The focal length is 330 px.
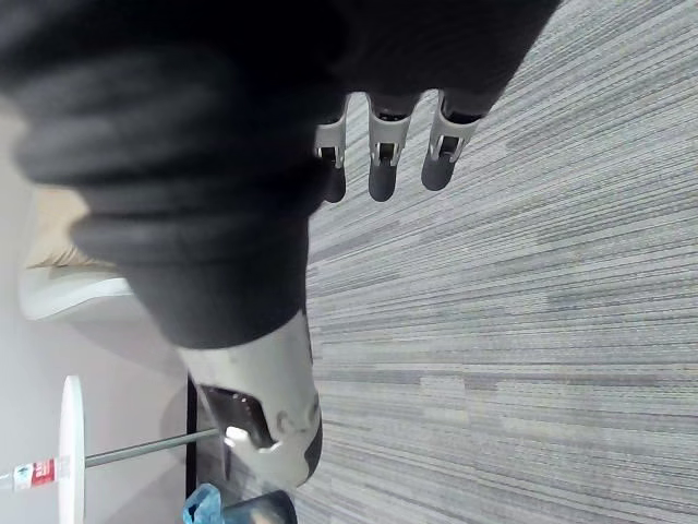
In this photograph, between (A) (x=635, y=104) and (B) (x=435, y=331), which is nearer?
(A) (x=635, y=104)

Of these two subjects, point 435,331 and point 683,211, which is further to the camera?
point 435,331

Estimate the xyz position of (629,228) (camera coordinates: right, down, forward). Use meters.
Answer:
(0.432, -0.063, 0.492)

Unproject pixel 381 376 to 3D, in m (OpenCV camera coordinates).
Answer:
(0.103, 0.265, 0.833)

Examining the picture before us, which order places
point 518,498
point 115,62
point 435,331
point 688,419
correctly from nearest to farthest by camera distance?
point 115,62, point 688,419, point 518,498, point 435,331

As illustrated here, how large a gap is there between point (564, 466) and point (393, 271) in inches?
19.50

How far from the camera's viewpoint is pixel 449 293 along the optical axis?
0.71 m

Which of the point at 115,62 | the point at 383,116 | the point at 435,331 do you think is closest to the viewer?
the point at 115,62

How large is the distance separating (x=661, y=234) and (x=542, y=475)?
420 mm

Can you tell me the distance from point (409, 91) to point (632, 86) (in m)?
0.66

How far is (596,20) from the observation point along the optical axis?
539 mm

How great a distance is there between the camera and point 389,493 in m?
0.78

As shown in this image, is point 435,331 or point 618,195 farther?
point 435,331

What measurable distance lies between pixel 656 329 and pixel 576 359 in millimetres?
112

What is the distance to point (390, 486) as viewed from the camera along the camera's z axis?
780 millimetres

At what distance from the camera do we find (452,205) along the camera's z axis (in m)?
0.72

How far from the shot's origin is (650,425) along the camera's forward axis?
1.492 ft

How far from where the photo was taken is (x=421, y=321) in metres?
0.76

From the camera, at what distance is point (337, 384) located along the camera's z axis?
95.4 centimetres

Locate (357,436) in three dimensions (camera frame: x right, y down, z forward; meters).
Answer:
(0.045, 0.439, 0.877)

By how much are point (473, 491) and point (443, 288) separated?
1.306ft

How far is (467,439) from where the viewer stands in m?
0.65

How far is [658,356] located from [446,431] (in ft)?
1.26
